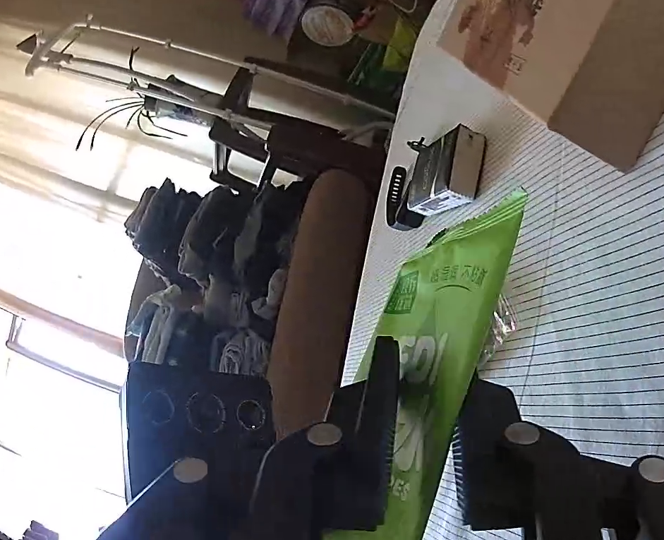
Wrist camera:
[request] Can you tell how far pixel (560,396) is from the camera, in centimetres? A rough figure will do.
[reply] Depth: 16 cm.
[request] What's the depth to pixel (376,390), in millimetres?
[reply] That's 99 mm.
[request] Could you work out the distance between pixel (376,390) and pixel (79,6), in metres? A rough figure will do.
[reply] ~2.38 m
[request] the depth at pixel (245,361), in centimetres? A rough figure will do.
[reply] About 105 cm.
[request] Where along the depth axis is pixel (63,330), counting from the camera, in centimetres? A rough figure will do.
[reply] I'd estimate 150 cm.
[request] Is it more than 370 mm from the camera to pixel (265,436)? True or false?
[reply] False
